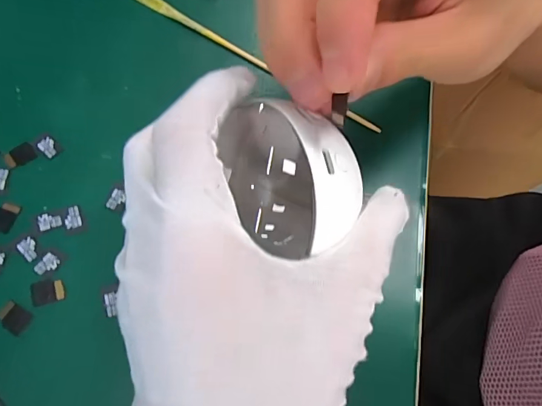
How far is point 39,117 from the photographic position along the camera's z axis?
223 millimetres

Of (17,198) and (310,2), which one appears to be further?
(17,198)

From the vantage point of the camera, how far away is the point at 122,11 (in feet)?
0.835

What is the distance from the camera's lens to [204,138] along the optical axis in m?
0.135

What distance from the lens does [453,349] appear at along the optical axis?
1.264 ft

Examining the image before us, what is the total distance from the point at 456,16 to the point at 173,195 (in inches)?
4.60

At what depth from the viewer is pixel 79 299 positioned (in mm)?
193

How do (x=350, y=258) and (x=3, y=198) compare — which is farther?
(x=3, y=198)

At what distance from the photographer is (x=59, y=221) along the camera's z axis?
0.670ft

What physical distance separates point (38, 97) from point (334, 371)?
0.212 m

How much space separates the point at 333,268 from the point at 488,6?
10.8 centimetres

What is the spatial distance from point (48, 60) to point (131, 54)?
4.8 centimetres

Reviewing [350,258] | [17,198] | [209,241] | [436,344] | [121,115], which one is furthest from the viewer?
[436,344]

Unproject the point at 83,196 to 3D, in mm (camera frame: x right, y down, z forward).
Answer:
(-99, -3, 211)

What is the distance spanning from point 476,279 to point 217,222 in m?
0.348

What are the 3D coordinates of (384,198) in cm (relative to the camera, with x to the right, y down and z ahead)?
(4.5, -0.2, 16.8)

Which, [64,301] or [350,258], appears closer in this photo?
[350,258]

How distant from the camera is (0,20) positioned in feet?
0.794

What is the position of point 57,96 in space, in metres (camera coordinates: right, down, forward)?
(-0.122, -0.061, 0.229)

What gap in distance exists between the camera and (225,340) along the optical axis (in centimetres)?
12.0

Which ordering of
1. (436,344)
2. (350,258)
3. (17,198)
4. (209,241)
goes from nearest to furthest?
(209,241), (350,258), (17,198), (436,344)

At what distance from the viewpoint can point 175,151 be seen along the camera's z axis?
5.18 inches

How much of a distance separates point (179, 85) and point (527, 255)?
0.346 meters
